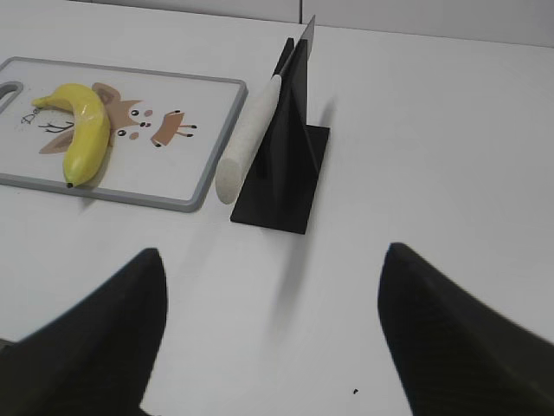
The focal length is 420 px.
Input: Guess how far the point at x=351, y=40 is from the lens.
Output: 24.8 inches
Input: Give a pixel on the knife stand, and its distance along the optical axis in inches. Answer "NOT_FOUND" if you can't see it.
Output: x=290, y=165, 17.1 inches
